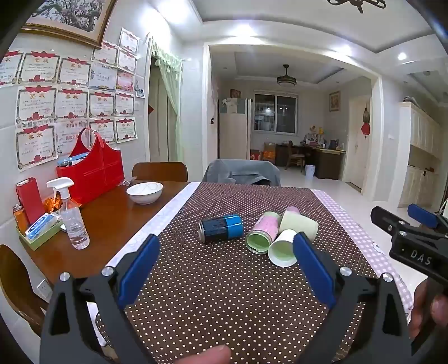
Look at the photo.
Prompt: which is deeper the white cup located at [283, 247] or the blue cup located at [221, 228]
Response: The blue cup.

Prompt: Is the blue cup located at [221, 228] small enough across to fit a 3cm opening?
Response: No.

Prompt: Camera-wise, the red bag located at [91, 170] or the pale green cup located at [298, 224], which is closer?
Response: The pale green cup.

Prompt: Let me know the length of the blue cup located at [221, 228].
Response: Roughly 12.1cm.

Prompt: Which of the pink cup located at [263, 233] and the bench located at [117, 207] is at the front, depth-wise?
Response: The pink cup.

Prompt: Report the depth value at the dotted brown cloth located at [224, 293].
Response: Roughly 29.5cm.

